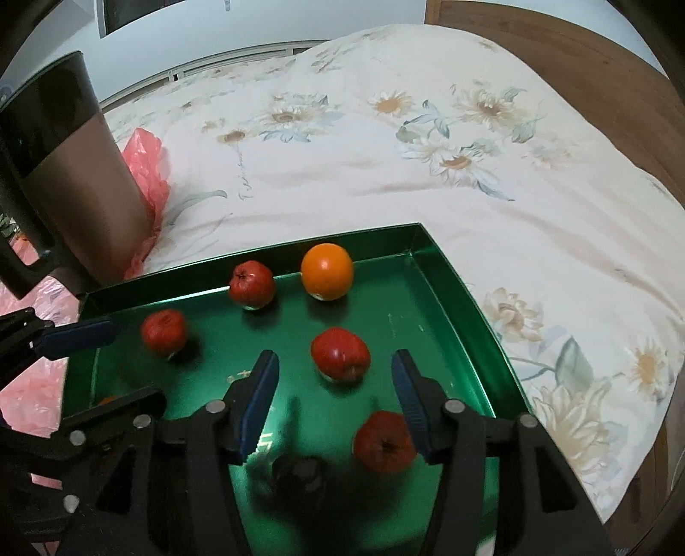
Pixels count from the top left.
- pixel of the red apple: [384, 442]
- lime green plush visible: N.
